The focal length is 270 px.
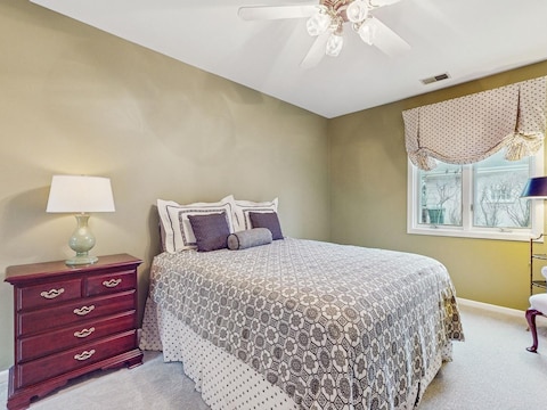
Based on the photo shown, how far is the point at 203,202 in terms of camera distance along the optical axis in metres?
2.99

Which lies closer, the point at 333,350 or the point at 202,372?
the point at 333,350

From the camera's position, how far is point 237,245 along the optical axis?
2426 mm

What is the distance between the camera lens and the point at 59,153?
7.16ft

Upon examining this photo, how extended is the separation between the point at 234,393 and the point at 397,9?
270 cm

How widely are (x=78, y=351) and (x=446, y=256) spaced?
3.69 metres

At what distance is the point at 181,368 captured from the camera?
206cm

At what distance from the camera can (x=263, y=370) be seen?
4.17 feet

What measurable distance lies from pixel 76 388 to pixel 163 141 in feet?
6.59

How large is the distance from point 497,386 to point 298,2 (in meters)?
2.89

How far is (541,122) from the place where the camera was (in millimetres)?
2492

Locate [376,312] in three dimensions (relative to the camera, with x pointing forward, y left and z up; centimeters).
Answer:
(122, -48, -49)

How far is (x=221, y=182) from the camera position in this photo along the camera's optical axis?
3.15m

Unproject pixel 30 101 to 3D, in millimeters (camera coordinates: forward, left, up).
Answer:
(2072, 1731, 740)

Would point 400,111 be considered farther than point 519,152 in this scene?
Yes

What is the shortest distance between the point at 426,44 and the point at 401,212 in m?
2.03

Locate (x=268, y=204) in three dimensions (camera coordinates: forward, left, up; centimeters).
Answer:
(328, 5, 1)

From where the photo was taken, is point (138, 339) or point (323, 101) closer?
point (138, 339)

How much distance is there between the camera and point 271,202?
3452 mm

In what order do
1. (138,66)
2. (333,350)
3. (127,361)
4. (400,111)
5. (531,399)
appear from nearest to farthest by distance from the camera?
(333,350) < (531,399) < (127,361) < (138,66) < (400,111)

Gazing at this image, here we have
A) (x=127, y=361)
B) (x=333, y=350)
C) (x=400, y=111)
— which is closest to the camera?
(x=333, y=350)

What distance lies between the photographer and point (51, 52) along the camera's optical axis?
2.16 metres

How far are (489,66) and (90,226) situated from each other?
402 centimetres
